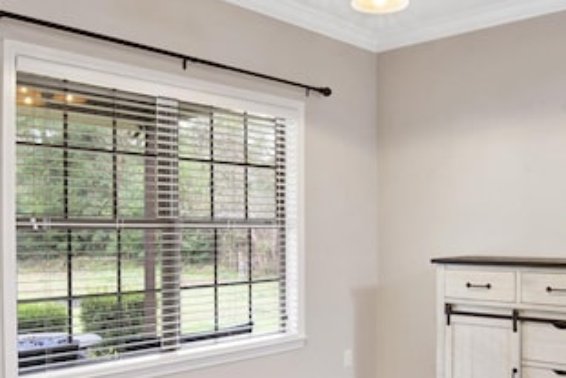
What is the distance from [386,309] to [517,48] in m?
1.99

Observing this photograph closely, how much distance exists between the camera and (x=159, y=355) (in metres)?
3.34

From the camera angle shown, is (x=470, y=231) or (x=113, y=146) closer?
(x=113, y=146)

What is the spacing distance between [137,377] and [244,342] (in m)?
0.75

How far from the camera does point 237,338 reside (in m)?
3.77

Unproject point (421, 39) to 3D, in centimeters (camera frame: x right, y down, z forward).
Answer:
(97, -104, 456)

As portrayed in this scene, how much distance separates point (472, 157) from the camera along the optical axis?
4.26 meters

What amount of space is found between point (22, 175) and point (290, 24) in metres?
2.01

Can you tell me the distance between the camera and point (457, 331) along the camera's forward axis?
373 cm

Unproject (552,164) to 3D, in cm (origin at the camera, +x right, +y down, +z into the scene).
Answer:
(165, -15, 391)

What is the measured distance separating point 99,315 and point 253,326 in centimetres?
107

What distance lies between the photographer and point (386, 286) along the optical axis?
4.65 m

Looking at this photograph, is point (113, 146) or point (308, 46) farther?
point (308, 46)

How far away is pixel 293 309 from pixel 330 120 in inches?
51.5

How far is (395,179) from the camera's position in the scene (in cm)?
465

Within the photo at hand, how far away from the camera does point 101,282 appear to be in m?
3.14

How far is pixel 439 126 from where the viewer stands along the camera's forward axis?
14.6 feet

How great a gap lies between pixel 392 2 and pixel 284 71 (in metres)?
1.56

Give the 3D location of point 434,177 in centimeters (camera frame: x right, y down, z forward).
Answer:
(105, -8, 444)

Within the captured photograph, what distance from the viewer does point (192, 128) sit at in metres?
3.61
